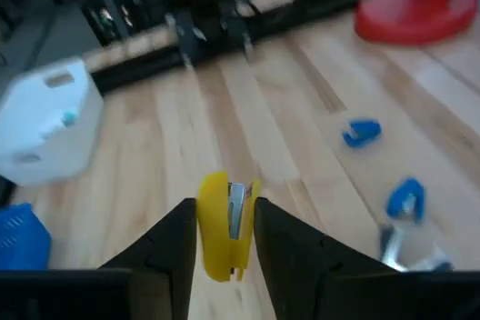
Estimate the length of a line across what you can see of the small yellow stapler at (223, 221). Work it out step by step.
Real size ≈ 3.5 cm
Endpoints: (214, 279), (230, 183)
Size in the image = √((230 - 214)² + (279 - 183)²) = 97 px
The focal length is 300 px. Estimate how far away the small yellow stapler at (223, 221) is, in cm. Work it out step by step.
Distance from the camera = focal length × real size / size in the image = 300 × 3.5 / 97 = 10.8 cm
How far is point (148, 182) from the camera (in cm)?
38.1
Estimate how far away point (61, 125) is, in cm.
50.9
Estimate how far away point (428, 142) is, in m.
0.305
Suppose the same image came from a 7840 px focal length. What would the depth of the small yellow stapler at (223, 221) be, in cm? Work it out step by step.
Distance from the camera = focal length × real size / size in the image = 7840 × 3.5 / 97 = 282.9 cm
